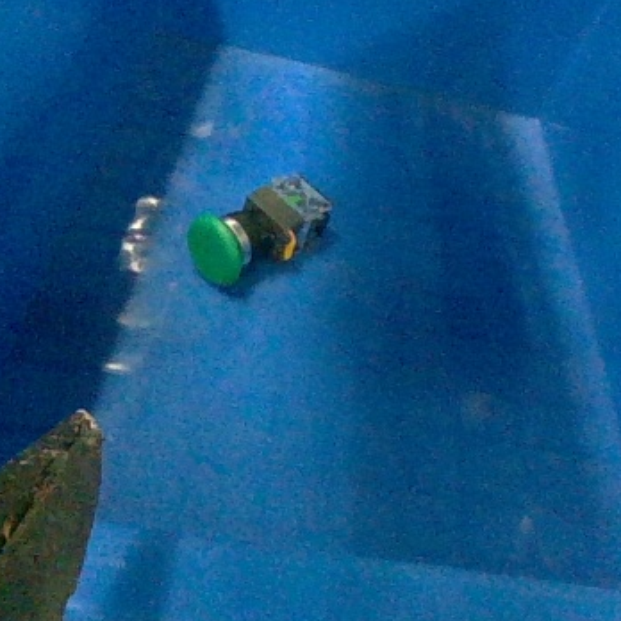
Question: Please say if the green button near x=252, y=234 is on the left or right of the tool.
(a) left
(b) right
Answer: a

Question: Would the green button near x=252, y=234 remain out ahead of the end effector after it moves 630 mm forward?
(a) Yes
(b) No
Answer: b

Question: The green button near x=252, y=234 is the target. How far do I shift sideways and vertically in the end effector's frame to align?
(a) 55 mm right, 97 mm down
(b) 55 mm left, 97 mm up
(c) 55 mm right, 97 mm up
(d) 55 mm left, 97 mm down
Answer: d

